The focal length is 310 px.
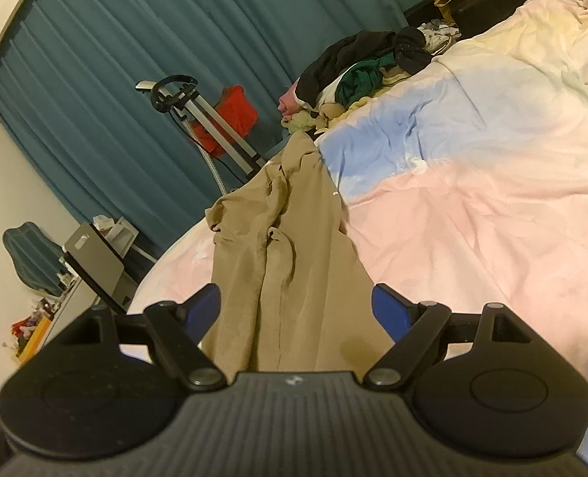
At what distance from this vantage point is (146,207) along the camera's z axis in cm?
183.8

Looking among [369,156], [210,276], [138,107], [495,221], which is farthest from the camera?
[138,107]

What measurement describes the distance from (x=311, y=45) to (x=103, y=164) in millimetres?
1460

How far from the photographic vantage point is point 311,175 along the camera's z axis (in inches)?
19.75

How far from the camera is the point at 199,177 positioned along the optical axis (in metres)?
1.756

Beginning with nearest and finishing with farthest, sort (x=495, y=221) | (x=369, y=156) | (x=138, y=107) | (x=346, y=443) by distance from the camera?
(x=346, y=443) → (x=495, y=221) → (x=369, y=156) → (x=138, y=107)

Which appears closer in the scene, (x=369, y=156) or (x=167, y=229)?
(x=369, y=156)

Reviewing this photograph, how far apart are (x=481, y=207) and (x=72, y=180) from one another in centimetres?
234.6

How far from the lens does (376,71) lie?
3.378ft

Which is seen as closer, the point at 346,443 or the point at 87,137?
the point at 346,443

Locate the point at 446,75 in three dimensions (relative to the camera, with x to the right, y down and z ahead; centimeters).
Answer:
(27.7, -29.2, 44.5)

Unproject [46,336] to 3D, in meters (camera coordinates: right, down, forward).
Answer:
(-1.159, 0.487, 1.029)

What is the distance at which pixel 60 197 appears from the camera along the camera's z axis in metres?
1.805

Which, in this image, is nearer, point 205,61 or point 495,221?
point 495,221

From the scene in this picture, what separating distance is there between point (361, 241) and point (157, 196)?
1.754 meters

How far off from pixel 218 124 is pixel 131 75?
29.95 inches

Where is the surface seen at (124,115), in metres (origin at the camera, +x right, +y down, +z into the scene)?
(-1.018, -0.718, 1.507)

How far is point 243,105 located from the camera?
120.2 cm

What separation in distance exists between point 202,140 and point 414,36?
98.4 cm

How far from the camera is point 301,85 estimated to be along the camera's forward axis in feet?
3.709

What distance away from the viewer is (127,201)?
1.810 metres

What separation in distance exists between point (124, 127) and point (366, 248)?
1.776m

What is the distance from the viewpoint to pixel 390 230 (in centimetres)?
33.3
